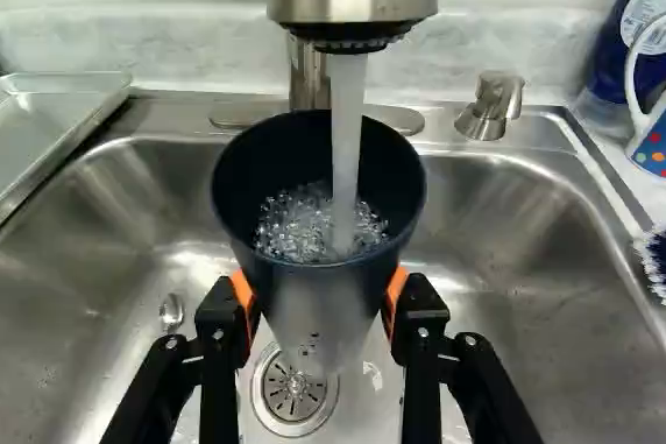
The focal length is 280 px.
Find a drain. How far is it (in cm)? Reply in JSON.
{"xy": [292, 400], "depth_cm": 34.9}
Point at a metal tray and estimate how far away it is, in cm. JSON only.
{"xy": [2, 138], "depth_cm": 35.1}
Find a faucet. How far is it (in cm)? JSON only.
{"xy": [497, 105], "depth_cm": 28.3}
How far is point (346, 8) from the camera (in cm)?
7.0
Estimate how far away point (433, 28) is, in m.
0.33
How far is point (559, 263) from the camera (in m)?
0.27
